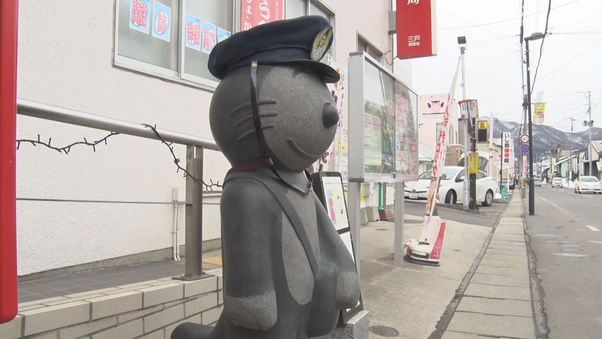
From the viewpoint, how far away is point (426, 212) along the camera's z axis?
6023mm

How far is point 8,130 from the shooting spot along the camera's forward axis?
92cm

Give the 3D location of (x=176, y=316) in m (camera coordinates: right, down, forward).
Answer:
(-0.74, 0.87, 2.41)

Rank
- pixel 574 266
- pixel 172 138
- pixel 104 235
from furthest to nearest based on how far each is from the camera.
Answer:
pixel 574 266, pixel 104 235, pixel 172 138

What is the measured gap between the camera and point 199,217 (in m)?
2.48

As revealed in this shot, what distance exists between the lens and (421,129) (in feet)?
109

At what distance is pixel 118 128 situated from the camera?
2.00 m

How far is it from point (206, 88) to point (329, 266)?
3661mm

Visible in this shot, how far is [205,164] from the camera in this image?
4934 mm

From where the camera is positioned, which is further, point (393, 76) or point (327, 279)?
point (393, 76)

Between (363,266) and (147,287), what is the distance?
3718 mm

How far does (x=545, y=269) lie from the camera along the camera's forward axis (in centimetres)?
641

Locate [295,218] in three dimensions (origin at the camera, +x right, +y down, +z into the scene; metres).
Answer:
(-0.02, 0.21, 1.71)

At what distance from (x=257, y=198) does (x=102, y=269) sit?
269 centimetres

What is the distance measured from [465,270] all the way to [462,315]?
2076mm

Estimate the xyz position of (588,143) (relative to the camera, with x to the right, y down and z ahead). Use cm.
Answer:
(4077, -370, 5759)

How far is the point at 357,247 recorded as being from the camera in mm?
3945

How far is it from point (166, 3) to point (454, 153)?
96.7ft

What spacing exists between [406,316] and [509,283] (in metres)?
2.32

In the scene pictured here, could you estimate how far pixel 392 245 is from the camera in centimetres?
701

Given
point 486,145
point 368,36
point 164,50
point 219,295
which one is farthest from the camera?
point 486,145

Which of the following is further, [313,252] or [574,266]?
[574,266]

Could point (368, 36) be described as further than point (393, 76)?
Yes
